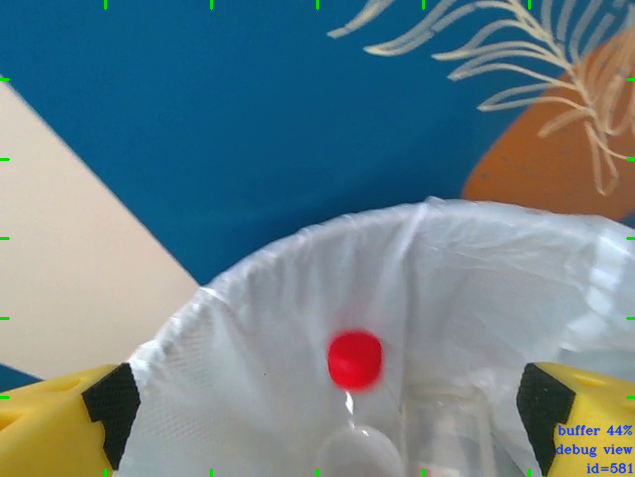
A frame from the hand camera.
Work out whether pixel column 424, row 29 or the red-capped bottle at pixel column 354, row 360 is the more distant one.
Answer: red-capped bottle at pixel column 354, row 360
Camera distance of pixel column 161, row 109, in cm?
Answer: 13.3
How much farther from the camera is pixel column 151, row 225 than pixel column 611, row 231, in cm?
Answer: 2.7
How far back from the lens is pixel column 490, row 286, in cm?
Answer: 18.2
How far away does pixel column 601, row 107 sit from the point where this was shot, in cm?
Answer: 18.2
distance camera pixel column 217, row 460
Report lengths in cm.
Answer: 19.8
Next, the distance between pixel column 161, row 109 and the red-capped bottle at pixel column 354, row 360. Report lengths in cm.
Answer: 15.5
